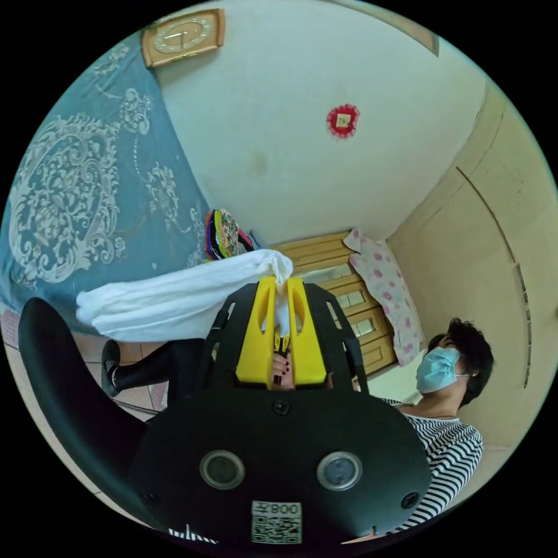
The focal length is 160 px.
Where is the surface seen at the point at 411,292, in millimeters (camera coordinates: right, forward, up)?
(3196, 3225, -207)

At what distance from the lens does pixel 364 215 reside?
2973 mm

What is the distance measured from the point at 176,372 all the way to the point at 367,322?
10.166ft

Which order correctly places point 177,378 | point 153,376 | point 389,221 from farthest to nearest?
point 389,221
point 153,376
point 177,378

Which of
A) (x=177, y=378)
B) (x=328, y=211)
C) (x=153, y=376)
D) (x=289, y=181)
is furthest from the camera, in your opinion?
(x=328, y=211)

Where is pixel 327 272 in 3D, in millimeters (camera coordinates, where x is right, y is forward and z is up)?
(925, 3136, 213)

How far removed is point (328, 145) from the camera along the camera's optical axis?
4.886ft

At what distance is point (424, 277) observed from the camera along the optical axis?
2.793m

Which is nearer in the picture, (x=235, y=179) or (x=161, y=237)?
(x=161, y=237)

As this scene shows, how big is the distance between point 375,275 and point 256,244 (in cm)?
236.1

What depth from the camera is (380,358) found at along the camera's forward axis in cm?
255.3

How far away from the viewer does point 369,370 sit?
8.122 feet

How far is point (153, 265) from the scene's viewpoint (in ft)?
2.307

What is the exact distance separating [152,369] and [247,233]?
2490mm

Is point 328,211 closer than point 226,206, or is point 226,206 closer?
point 226,206

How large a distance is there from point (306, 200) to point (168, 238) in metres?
2.133

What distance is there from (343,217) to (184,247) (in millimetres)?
2889

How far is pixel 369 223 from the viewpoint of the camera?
10.807ft

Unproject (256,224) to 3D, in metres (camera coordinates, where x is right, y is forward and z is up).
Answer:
(-0.411, 2.649, 1.013)

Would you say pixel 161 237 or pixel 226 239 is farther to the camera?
pixel 226 239

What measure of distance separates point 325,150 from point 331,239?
6.491 feet

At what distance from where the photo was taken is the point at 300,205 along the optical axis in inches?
96.55

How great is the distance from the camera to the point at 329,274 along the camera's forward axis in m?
3.127
